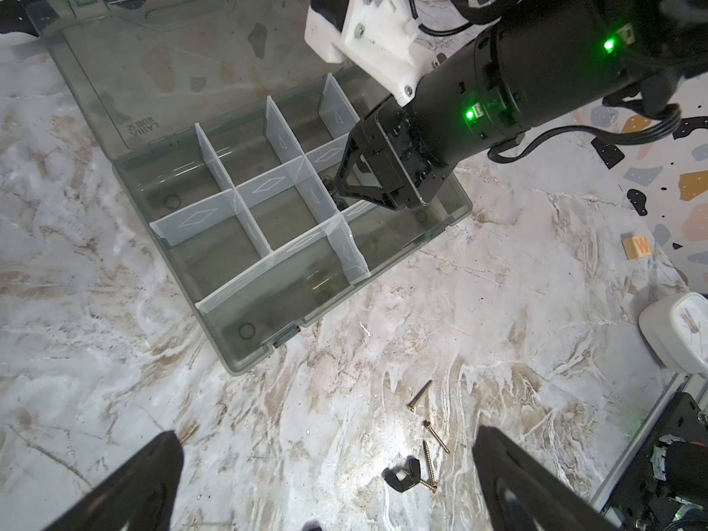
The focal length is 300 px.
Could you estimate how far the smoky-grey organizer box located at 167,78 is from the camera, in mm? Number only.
314
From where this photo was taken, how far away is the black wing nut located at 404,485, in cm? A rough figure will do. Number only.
29
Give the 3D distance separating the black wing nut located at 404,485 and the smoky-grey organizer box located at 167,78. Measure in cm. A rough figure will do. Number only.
47
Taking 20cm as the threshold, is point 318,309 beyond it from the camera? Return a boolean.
True
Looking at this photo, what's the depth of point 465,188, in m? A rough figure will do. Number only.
0.41
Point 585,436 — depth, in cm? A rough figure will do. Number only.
38
